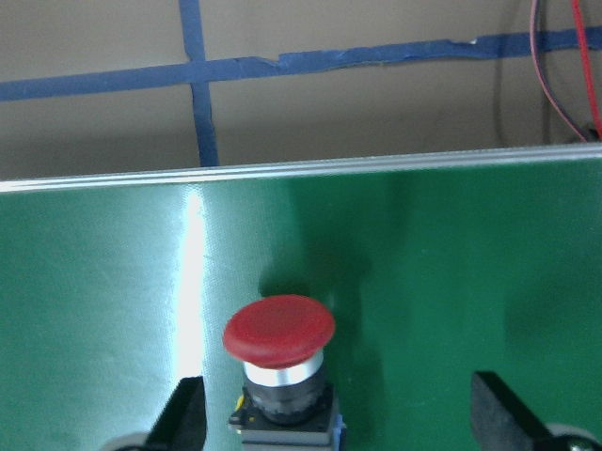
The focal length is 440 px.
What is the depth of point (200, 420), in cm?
13.9
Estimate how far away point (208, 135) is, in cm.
22.4
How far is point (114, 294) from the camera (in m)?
0.182
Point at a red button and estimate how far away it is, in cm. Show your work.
Pixel: (278, 331)
Endpoints: (224, 332), (333, 332)
Size in the image = 333 - 224 = 109 px
Physical size ≈ 3.8 cm
Depth = focal length × physical size / size in the image = 440 × 3.8 / 109 = 15.3 cm
